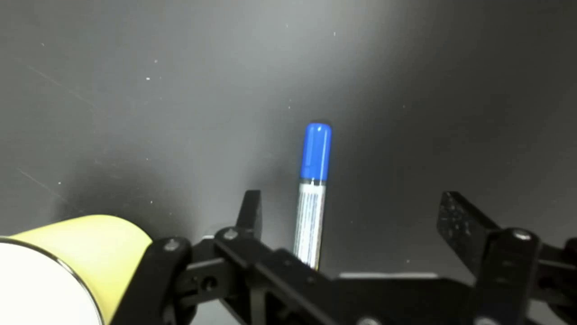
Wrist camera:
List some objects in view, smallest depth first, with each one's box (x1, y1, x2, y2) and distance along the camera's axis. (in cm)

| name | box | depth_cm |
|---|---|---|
| yellow cup | [9, 215, 151, 325] | 17.4 |
| blue capped marker | [293, 123, 332, 269] | 21.5 |

